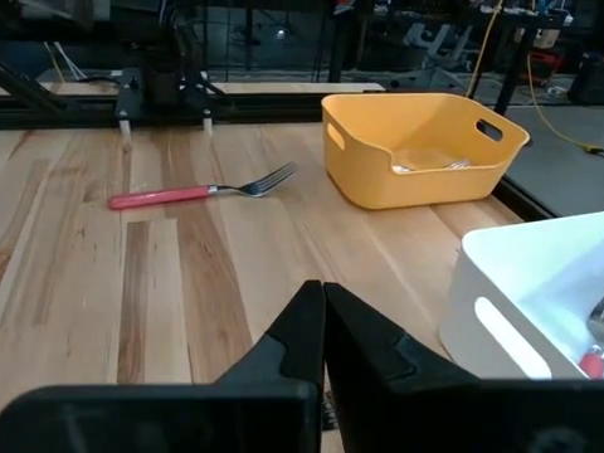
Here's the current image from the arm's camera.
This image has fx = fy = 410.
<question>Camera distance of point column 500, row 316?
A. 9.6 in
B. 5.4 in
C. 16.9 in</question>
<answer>A. 9.6 in</answer>
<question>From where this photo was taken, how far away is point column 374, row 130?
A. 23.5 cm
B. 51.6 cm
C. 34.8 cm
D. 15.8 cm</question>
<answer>B. 51.6 cm</answer>
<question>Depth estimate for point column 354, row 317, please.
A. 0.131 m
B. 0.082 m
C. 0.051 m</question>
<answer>B. 0.082 m</answer>
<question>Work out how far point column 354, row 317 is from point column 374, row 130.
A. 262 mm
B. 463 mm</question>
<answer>B. 463 mm</answer>
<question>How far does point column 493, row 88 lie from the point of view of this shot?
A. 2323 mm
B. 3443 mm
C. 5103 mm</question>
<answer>B. 3443 mm</answer>
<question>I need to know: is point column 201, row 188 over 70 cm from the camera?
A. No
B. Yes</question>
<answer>A. No</answer>
